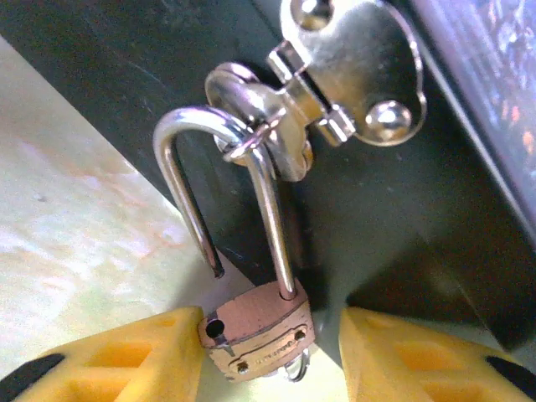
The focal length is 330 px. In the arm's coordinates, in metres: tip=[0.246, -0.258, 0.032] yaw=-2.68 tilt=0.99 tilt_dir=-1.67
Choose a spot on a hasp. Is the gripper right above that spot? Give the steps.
Hasp: at (335, 75)
Where the gripper would land: (271, 303)
Offset right in the picture ≈ -0.029 m (measured in the arm's xy plane; from this camera angle, the point appears right of the landing spot)
Offset up in the picture ≈ 0.034 m
Picture right, in the arm's axes = (cos(yaw), sin(yaw)) = (cos(-2.68), sin(-2.68)) = (-0.895, -0.445)
Picture up, in the arm's axes = (-sin(yaw), cos(yaw)) = (0.445, -0.895)
Move = offset right × picture right + offset up × picture up = -0.029 × (-0.895, -0.445) + 0.034 × (0.445, -0.895) = (0.041, -0.018) m
Goal = tip + move = (0.246, -0.258) + (0.041, -0.018) = (0.287, -0.276) m
Distance to move = √(0.041² + (-0.018)²) = 0.045 m
Lined up (within 0.02 m)? 0.045 ≥ 0.02, so no
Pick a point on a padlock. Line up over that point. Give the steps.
Padlock: at (255, 331)
Where the gripper would land: (271, 303)
Offset right in the picture ≈ -0.010 m
Offset up in the picture ≈ -0.006 m
Picture right, in the arm's axes = (cos(yaw), sin(yaw)) = (cos(-2.68), sin(-2.68)) = (-0.895, -0.445)
Picture up, in the arm's axes = (-sin(yaw), cos(yaw)) = (0.445, -0.895)
Move = offset right × picture right + offset up × picture up = -0.010 × (-0.895, -0.445) + (-0.006) × (0.445, -0.895) = (0.006, 0.010) m
Goal = tip + move = (0.246, -0.258) + (0.006, 0.010) = (0.252, -0.248) m
Distance to move = √(0.006² + 0.010²) = 0.012 m
Lined up before the move (within 0.02 m)? 0.012 < 0.02, so yes
